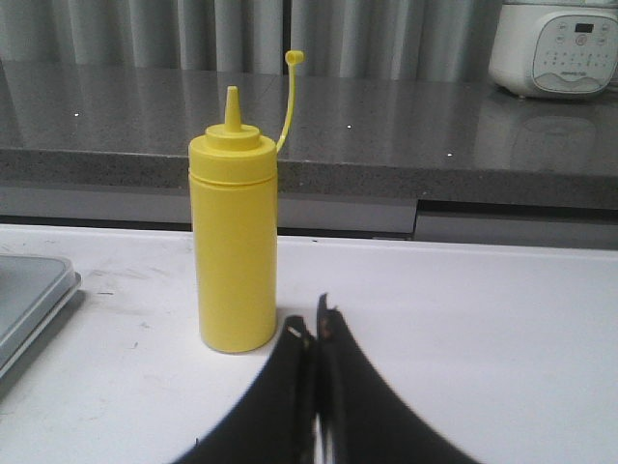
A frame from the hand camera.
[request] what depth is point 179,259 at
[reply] 505 millimeters, roughly.
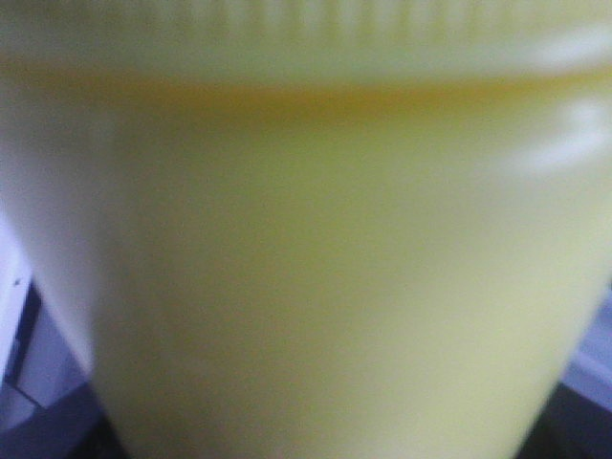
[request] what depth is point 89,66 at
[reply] 155 millimeters, roughly.
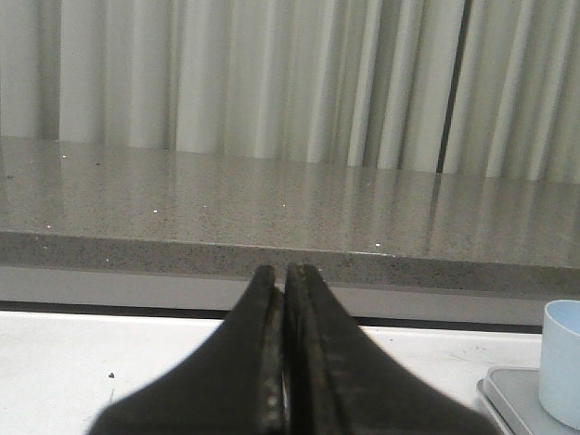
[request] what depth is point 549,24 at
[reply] 1146 millimeters, roughly.
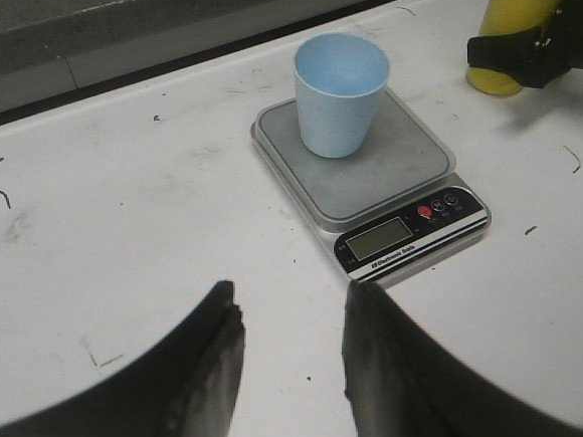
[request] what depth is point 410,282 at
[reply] 407 millimeters, roughly.
